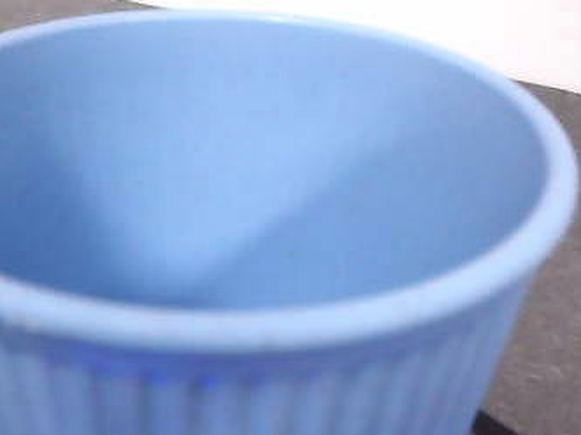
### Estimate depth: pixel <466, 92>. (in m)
Looks like 0.101 m.

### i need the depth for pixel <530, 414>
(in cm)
Roughly 47.7 cm.

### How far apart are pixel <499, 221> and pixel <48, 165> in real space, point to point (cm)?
Straight line: 6.3 cm.

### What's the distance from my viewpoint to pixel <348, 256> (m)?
About 0.124 m.

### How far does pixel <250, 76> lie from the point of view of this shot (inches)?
I'd say 4.6 in.

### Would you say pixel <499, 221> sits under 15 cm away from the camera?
yes

